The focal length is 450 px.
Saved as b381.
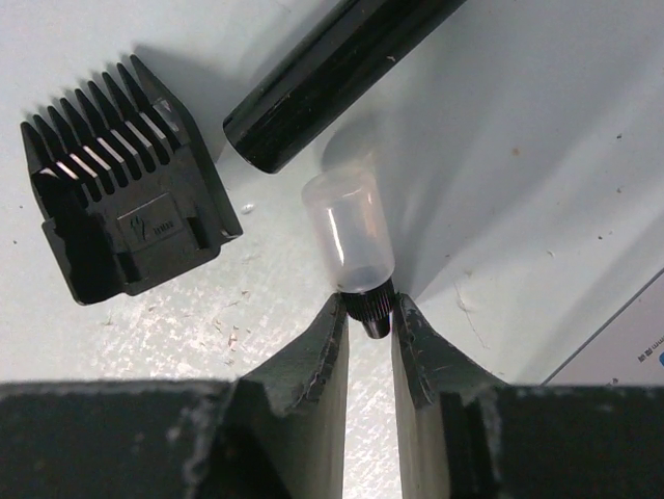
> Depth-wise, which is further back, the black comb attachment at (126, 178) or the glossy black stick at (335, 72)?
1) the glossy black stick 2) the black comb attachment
2)
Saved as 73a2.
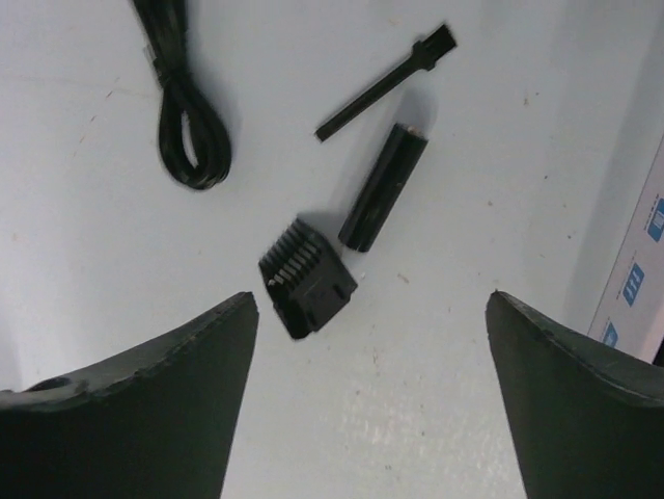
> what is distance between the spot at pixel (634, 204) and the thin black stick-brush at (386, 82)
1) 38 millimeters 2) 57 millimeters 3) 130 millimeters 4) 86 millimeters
3)
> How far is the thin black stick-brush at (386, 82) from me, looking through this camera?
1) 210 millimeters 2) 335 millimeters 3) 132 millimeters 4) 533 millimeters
1)
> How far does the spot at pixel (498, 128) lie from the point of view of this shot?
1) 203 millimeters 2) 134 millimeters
1)
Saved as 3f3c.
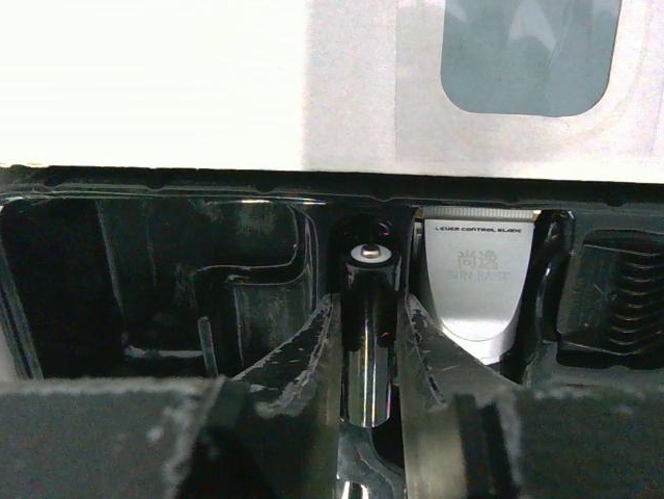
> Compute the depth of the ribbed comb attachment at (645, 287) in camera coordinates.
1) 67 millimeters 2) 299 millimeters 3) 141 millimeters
3)
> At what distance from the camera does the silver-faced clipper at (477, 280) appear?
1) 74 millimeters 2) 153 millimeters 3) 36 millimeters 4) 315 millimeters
2)
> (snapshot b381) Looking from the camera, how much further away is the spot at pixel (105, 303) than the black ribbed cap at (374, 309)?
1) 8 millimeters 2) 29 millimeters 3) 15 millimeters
2)
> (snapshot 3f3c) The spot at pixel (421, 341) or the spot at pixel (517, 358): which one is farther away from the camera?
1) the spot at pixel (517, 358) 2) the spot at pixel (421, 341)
1)
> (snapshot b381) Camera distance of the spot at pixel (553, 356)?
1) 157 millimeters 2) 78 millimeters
1)
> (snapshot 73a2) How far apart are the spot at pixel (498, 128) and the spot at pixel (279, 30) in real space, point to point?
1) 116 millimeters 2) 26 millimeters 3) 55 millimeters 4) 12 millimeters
1)
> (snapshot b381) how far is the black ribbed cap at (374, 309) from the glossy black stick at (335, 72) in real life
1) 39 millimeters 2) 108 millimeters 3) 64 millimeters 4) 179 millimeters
3)
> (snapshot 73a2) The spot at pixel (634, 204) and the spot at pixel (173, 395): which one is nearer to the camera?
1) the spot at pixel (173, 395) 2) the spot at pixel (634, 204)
1)
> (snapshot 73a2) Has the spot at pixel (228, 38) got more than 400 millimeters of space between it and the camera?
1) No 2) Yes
1)
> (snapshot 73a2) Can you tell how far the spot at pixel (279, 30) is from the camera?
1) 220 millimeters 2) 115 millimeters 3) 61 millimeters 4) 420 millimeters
1)
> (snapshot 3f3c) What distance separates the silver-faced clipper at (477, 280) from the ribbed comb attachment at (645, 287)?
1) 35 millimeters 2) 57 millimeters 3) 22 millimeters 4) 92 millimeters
2)
